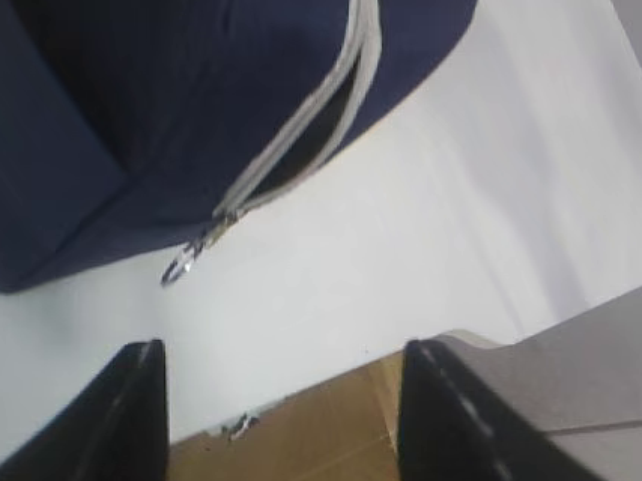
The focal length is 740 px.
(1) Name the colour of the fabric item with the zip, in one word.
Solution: Navy
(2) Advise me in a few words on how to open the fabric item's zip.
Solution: Grip the pull tab and slide gently.
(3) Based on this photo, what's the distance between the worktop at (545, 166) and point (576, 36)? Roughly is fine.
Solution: 18 centimetres
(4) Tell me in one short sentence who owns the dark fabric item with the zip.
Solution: I can't tell from the photo who owns it.
